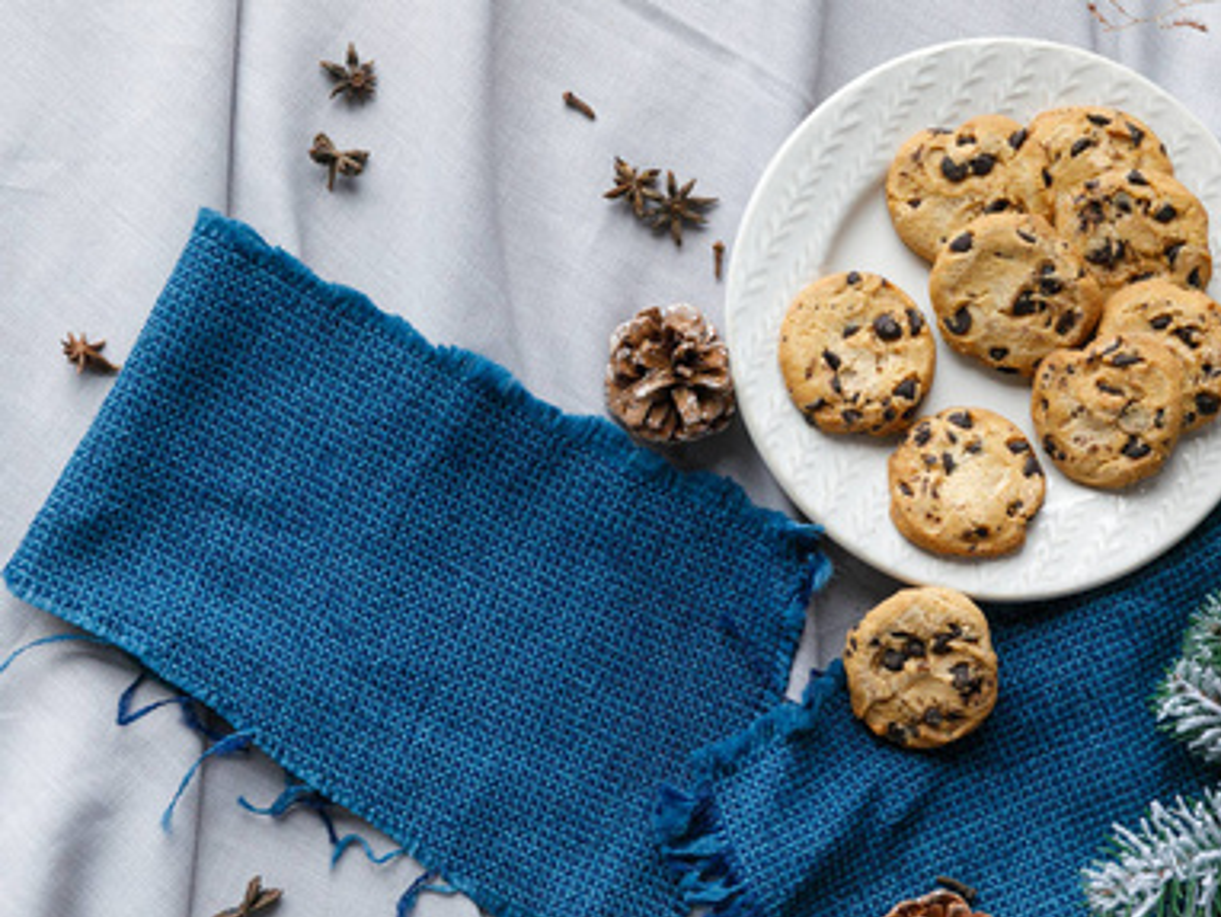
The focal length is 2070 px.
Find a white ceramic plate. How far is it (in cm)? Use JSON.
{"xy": [855, 231], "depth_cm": 81.3}
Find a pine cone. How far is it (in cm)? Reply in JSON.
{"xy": [669, 375], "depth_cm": 79.2}
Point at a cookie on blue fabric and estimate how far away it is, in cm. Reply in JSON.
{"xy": [922, 669], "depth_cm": 77.8}
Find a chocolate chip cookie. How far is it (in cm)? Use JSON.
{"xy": [1011, 292], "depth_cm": 78.3}
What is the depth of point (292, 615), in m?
0.792
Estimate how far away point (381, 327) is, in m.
0.798
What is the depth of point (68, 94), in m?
0.807
